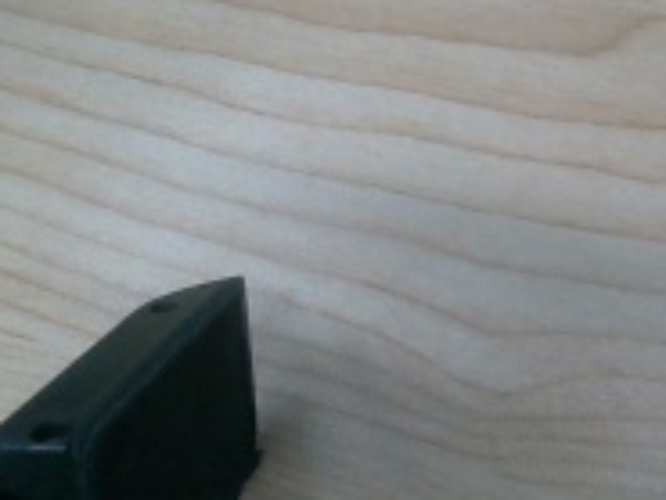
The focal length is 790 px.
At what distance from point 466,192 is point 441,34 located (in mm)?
34

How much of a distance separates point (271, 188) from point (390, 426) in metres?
0.043

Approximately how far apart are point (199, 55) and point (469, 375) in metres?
0.076

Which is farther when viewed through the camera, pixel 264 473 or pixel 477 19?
pixel 477 19

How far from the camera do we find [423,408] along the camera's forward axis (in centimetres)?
10.4

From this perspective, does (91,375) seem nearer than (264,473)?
Yes

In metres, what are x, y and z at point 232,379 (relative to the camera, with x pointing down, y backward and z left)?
(0.014, -0.087, 0.010)

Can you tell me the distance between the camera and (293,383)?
0.110 meters

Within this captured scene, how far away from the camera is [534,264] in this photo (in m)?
0.112

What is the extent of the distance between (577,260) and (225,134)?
0.061 m

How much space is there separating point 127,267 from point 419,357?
4.6cm

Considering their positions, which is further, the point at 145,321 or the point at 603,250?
the point at 603,250

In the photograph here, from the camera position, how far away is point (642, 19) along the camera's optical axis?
0.132m

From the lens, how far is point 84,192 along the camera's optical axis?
0.133m

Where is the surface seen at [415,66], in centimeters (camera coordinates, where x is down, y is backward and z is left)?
(-3.1, -13.4, -1.4)

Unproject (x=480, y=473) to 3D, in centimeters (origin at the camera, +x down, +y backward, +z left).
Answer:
(2.9, -9.8, -1.9)

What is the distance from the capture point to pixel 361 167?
0.126 m

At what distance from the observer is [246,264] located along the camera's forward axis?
0.121 m

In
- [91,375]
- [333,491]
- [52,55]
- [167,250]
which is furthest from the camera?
[52,55]

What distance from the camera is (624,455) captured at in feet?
0.313

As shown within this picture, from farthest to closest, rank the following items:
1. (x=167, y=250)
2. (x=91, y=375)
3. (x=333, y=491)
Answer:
1. (x=167, y=250)
2. (x=333, y=491)
3. (x=91, y=375)

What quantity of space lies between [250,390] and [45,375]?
39 millimetres

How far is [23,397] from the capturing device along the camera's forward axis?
0.116 m
